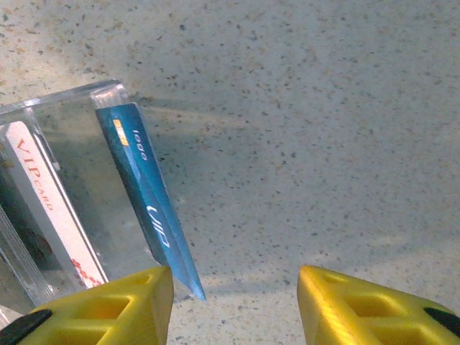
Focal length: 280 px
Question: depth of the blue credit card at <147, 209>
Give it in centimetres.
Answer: 12.9 centimetres.

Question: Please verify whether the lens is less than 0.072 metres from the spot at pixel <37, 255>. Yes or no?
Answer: No.

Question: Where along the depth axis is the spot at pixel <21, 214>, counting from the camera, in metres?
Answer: 0.129 metres.

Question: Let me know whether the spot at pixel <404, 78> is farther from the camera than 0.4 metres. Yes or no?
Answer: No.

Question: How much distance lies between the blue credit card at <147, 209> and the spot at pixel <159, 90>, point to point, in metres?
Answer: 0.074 metres.

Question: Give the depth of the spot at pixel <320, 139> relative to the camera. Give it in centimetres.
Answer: 20.7 centimetres.

